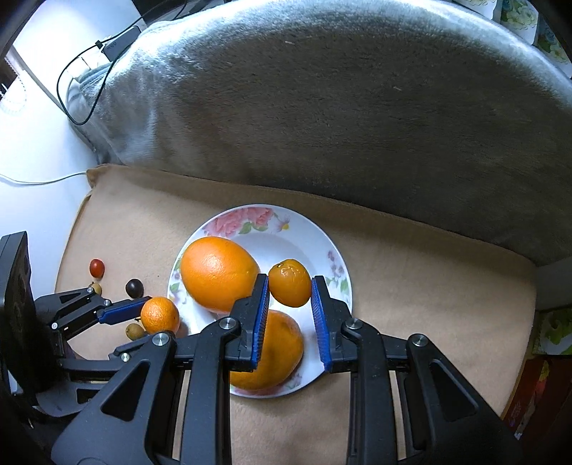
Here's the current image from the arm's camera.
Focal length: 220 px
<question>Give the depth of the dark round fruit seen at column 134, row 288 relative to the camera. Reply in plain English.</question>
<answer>It's 0.229 meters away.</answer>
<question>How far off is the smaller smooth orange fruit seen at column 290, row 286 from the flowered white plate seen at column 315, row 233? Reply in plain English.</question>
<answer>Best guess: 0.082 meters.</answer>
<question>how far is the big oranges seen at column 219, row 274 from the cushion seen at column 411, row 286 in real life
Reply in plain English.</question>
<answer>0.166 meters or so.</answer>
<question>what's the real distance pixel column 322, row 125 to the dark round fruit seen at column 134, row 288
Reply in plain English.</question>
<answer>roughly 0.285 meters</answer>
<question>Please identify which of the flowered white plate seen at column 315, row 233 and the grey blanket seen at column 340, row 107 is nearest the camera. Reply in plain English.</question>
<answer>The grey blanket is in front.</answer>
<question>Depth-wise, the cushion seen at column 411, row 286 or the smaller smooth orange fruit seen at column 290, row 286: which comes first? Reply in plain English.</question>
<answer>The smaller smooth orange fruit is nearer.</answer>
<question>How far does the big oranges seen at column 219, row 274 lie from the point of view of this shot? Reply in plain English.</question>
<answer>Depth: 0.160 meters.</answer>
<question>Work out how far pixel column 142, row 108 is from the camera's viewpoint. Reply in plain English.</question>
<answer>Close to 0.153 meters.</answer>
